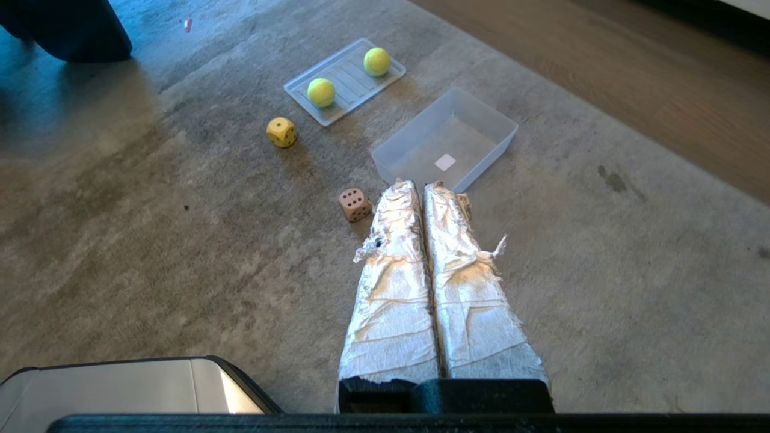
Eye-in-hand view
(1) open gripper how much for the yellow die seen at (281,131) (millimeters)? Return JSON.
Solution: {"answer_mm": 64}
